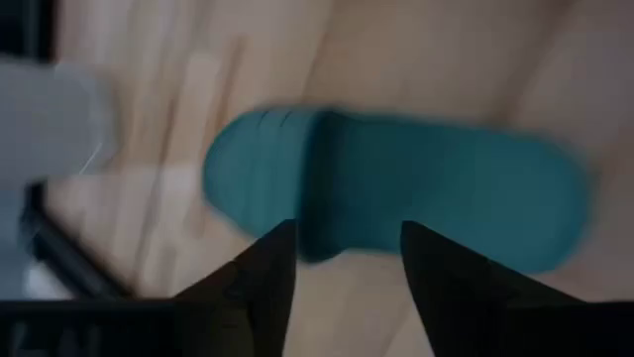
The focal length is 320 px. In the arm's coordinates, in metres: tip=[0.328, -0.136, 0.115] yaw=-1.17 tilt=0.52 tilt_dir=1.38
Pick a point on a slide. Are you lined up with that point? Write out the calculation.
Slide: at (447, 188)
Going straight down, the gripper lands at: (406, 200)
Offset right in the image ≈ 0.024 m
Offset up in the image ≈ 0.008 m
Image right, in the arm's axes = (cos(yaw), sin(yaw)) = (cos(-1.17), sin(-1.17)) = (0.390, -0.921)
Image up, in the arm's axes = (-sin(yaw), cos(yaw)) = (0.921, 0.390)
Move = offset right * image right + offset up * image up = 0.024 * (0.390, -0.921) + 0.008 * (0.921, 0.390) = (0.017, -0.019) m
Target = tip + move = (0.328, -0.136) + (0.017, -0.019) = (0.345, -0.155) m
Distance to move = sqrt(0.017^2 + (-0.019)^2) = 0.025 m
Lined up (within 0.02 m)? 0.025 >= 0.02, so no
